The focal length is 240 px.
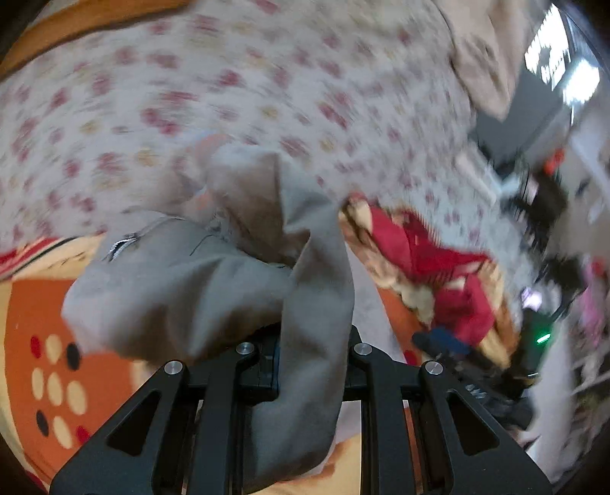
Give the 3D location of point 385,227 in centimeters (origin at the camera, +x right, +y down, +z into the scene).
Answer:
(13.7, -3.7, 36.7)

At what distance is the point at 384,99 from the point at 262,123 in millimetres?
239

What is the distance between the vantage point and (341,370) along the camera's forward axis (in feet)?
0.233

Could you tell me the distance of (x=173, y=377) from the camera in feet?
0.199

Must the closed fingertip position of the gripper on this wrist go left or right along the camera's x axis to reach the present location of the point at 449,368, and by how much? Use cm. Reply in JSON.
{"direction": "right", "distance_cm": 13.1}

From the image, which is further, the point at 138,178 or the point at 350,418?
the point at 138,178

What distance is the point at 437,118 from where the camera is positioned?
0.403 meters

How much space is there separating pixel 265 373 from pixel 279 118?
31.7cm

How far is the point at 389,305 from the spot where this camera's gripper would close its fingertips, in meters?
0.233

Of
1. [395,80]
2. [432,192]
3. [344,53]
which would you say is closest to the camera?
[344,53]

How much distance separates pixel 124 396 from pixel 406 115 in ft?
1.987

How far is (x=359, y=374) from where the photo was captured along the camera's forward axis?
2.86 inches

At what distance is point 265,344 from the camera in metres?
0.087

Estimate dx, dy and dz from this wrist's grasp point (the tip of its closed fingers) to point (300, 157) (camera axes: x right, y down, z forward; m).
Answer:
(-0.001, -0.172, 0.196)

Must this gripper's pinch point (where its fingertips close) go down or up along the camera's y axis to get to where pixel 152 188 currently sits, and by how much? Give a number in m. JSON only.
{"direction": "up", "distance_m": 0.114}

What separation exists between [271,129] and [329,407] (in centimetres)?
32.0

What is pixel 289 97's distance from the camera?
287mm

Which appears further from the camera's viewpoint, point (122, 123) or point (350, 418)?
point (122, 123)

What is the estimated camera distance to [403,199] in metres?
0.433

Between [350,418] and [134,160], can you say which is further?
[134,160]

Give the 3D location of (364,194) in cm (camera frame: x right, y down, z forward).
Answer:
(11.5, -10.3, 41.4)

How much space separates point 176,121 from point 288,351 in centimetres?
29.5

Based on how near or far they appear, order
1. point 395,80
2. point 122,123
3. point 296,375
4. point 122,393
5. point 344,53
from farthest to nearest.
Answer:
point 395,80 > point 344,53 > point 122,123 > point 122,393 > point 296,375

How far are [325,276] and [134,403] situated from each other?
3.22 inches

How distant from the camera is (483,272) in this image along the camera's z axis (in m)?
0.304

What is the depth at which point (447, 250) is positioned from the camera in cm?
35.3

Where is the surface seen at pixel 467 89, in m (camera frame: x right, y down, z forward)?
(0.421, -0.409, 0.379)
